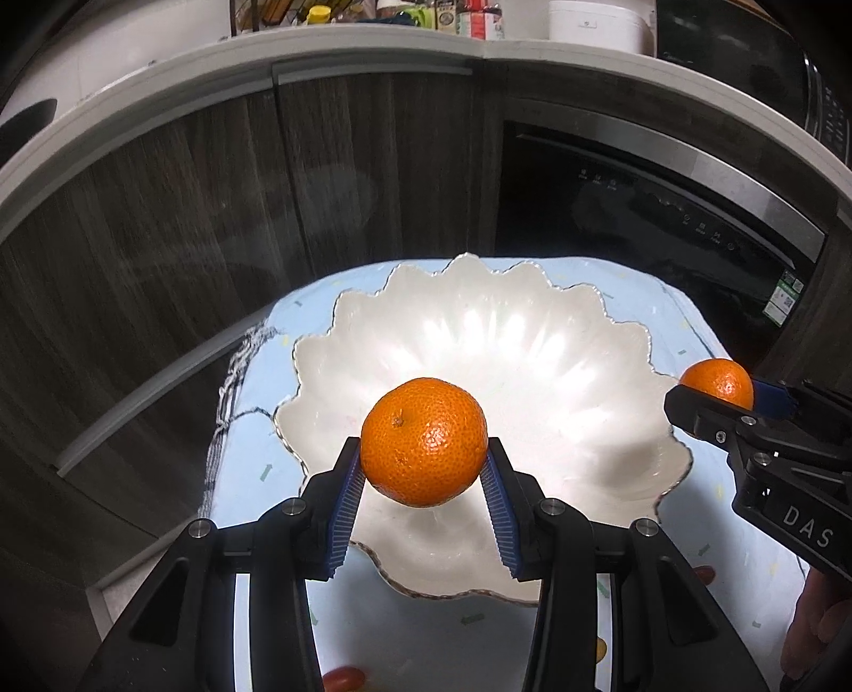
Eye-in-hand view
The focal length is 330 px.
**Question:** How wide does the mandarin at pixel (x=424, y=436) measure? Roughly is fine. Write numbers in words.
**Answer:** Forty-three millimetres

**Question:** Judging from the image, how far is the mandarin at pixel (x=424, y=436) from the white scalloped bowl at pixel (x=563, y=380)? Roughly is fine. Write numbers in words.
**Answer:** Two hundred seventeen millimetres

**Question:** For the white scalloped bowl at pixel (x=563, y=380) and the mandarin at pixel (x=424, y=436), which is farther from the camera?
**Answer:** The white scalloped bowl

